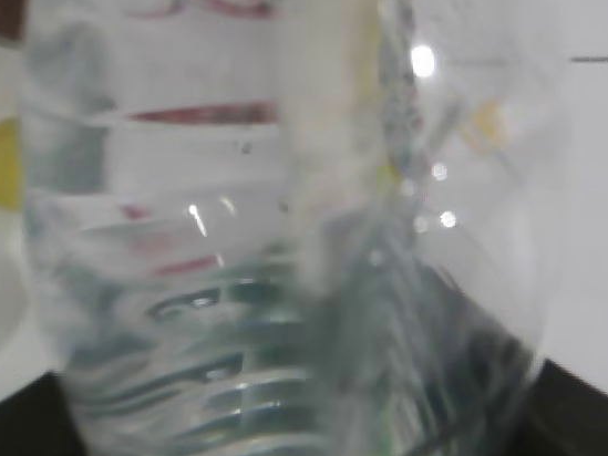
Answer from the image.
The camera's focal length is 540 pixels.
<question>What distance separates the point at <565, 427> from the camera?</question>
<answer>0.066 metres</answer>
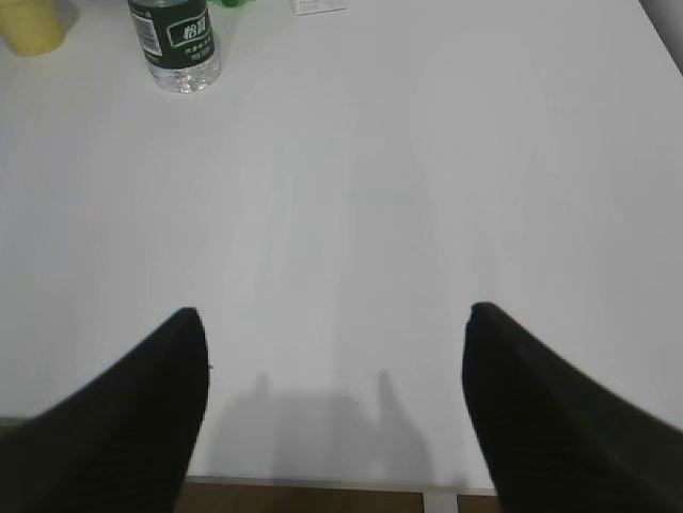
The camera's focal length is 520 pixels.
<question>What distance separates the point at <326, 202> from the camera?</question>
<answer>0.357 metres</answer>
